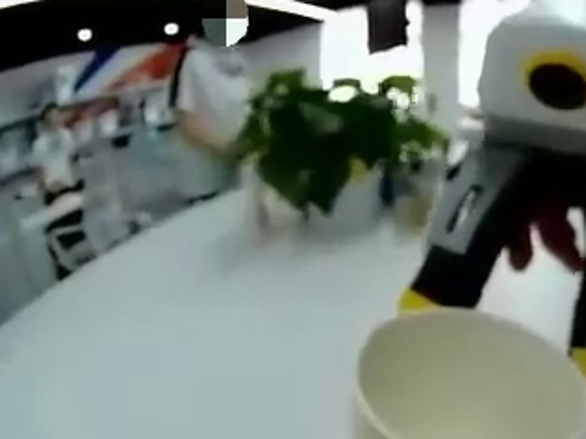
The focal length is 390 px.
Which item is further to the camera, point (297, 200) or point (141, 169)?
point (141, 169)

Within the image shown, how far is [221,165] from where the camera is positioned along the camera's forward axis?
1.472 m

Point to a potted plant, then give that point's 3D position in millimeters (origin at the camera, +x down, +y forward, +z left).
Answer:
(327, 139), at (-124, 616, -48)

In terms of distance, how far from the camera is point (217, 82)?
1.386 metres

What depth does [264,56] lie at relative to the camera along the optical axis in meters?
5.703

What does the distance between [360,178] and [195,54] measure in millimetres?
1003

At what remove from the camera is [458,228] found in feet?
0.507

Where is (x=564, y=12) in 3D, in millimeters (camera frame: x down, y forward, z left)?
(-78, 100, -81)

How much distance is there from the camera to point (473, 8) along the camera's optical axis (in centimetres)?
435.0

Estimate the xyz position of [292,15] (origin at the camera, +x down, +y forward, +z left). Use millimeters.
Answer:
(-2979, 5353, 289)

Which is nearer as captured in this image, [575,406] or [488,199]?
[575,406]

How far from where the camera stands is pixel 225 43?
4.709 ft

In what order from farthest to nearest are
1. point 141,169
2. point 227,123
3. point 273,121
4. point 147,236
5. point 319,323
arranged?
point 141,169 > point 227,123 > point 147,236 > point 273,121 > point 319,323

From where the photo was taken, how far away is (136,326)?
52.4 cm

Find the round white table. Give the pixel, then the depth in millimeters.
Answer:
[151,399], 361 millimeters

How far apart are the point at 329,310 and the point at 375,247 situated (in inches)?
7.90

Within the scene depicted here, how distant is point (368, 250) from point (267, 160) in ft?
0.773

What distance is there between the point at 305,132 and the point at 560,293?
1.431 feet

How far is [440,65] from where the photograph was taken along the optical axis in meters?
4.735
